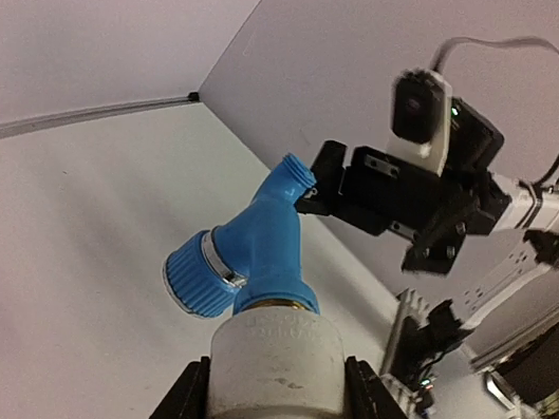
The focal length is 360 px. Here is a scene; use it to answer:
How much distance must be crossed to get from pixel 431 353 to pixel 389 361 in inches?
3.56

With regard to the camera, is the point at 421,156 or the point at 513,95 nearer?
the point at 421,156

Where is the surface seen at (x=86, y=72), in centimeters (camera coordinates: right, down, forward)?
(-34.3, -23.9, 54.1)

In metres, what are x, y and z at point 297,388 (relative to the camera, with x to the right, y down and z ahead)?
(0.004, 0.040, 0.074)

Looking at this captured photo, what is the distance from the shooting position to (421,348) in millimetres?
658

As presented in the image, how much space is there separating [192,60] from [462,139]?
66.4 cm

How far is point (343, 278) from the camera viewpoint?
29.69 inches

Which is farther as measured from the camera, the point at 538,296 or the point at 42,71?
the point at 538,296

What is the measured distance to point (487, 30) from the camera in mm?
584

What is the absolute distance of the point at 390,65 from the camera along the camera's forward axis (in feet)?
2.295

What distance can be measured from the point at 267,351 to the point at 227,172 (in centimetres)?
68.2

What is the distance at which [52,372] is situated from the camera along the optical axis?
0.991ft

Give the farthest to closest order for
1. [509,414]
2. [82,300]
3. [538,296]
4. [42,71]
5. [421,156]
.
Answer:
[509,414] → [538,296] → [42,71] → [82,300] → [421,156]

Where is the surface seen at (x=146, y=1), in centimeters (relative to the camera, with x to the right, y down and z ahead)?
(-23.0, -35.4, 51.6)

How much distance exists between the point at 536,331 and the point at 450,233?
76.1 centimetres

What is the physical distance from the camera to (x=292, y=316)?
9.2cm

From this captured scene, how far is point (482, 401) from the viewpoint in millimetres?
725

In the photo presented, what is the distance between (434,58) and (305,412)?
29.67 inches

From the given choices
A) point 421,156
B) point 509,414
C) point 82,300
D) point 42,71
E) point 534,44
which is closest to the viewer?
point 421,156

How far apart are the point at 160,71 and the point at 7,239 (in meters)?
0.499

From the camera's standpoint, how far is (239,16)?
75.8 centimetres

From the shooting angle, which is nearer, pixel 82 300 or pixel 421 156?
pixel 421 156

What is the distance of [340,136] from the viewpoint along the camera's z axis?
79.9 cm
